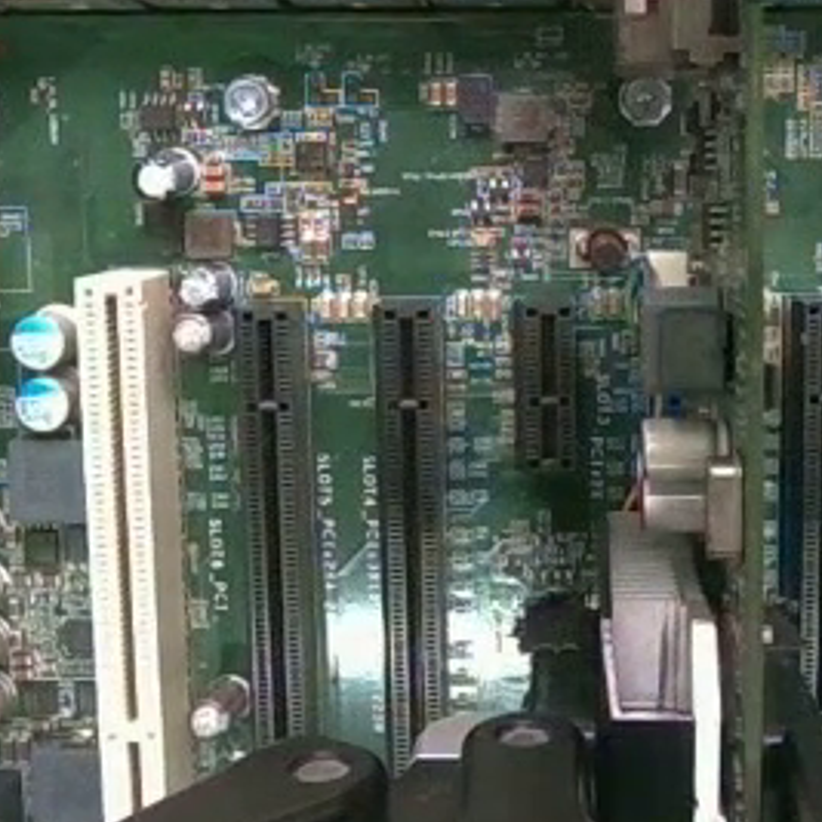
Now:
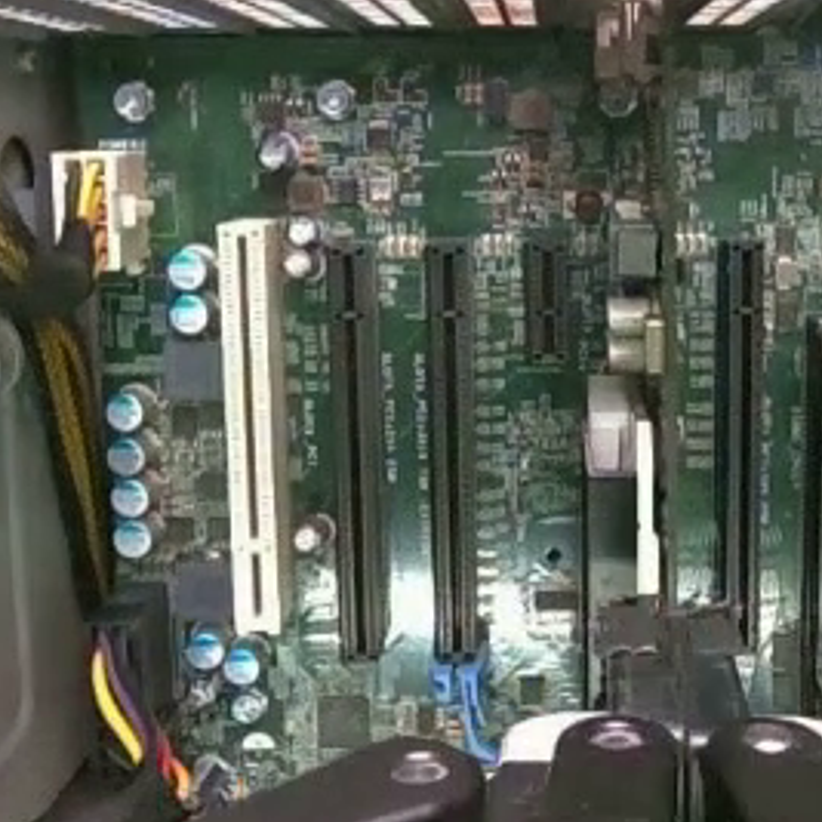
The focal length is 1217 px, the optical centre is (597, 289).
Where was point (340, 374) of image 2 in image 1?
[255, 485]
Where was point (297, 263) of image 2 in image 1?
[190, 331]
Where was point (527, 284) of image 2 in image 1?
[520, 360]
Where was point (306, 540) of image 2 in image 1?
[207, 721]
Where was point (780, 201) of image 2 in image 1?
out of view
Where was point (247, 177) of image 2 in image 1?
[128, 210]
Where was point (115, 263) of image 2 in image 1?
out of view
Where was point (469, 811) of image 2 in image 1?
on the gripper
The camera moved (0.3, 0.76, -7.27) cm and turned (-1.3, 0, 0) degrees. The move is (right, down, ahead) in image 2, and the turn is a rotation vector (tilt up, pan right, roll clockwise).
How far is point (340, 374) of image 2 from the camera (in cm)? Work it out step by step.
In image 1: (255, 485)
Lens distortion: small
With the camera's turn undone = (255, 485) rotated by (1.3, 0, 0) degrees = (256, 457)
Parallax in x = 256 − 340 = -84 px
Pixels from centre = 256 − 597 = -341 px
Depth = (focal length × move right − pixels from centre × move ahead) / parallax = (1217 × 0.3 − (-341) × (-7.27)) / (-84) = (365.1 − 2479.07) / (-84) = -2113.97 / (-84) = 25.2 cm
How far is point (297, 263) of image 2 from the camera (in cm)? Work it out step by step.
In image 1: (190, 331)
Lens distortion: small
With the camera's turn undone = (190, 331) rotated by (1.3, 0, 0) degrees = (190, 303)
Parallax in x = 190 − 297 = -107 px
Pixels from centre = 190 − 597 = -407 px
Depth = (focal length × move right − pixels from centre × move ahead) / parallax = (1217 × 0.3 − (-407) × (-7.27)) / (-107) = (365.1 − 2958.89) / (-107) = -2593.79 / (-107) = 24.2 cm
